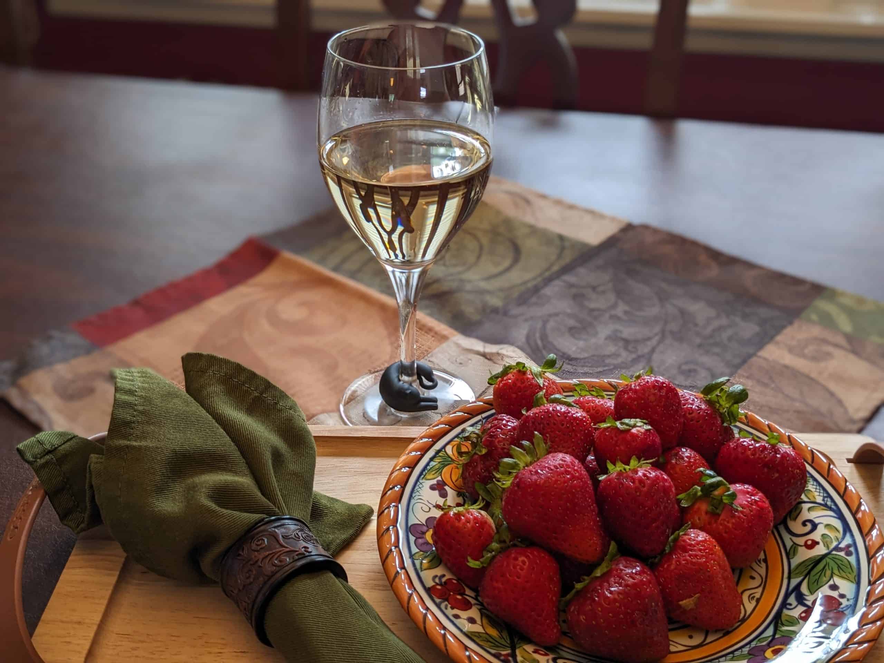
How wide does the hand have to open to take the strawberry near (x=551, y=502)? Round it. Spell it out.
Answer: four centimetres
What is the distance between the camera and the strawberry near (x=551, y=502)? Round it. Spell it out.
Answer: fifty-three centimetres
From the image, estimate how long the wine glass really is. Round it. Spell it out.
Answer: eighteen centimetres
